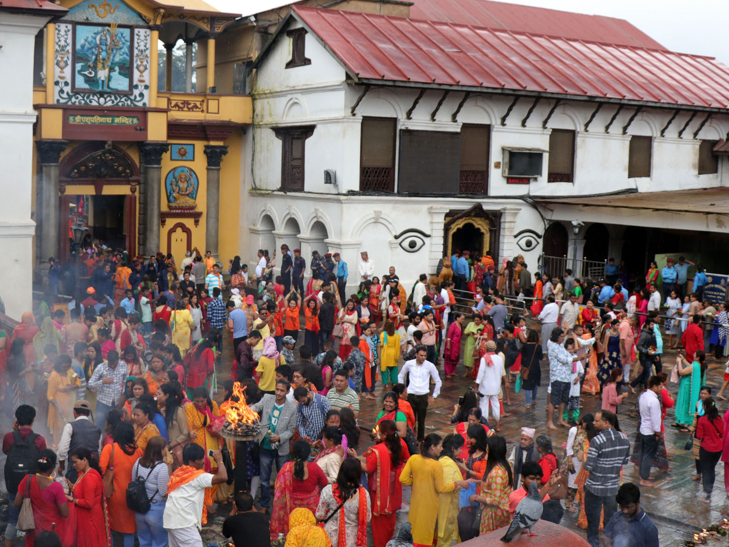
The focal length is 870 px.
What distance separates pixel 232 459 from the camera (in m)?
10.5

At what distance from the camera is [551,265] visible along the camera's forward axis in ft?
94.4

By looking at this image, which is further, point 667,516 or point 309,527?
point 667,516

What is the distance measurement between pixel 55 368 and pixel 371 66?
1515 cm

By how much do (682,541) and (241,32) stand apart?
76.8 ft

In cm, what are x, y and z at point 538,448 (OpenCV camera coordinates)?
(176, 177, 907)

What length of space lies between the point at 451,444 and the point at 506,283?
17.5 m

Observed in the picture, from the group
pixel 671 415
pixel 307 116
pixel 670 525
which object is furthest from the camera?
pixel 307 116

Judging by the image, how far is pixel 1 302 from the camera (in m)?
18.2

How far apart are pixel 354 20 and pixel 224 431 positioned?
19038 mm

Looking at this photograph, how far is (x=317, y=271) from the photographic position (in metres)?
22.3

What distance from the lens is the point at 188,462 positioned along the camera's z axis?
25.6 feet

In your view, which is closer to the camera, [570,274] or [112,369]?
[112,369]

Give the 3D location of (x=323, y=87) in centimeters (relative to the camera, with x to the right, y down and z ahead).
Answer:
(-118, -535, 2476)

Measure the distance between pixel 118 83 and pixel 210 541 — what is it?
1880 cm

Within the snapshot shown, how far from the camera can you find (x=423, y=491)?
840 cm

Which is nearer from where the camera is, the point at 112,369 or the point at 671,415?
the point at 112,369

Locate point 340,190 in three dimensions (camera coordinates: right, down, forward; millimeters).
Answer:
(-685, -2356, 24540)

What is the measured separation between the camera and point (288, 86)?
26452 millimetres

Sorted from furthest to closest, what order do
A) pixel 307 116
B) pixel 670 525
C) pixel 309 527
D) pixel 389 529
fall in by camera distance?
1. pixel 307 116
2. pixel 670 525
3. pixel 389 529
4. pixel 309 527

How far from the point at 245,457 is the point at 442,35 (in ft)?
66.3

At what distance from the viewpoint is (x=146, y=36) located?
2518cm

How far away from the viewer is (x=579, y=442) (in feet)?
33.1
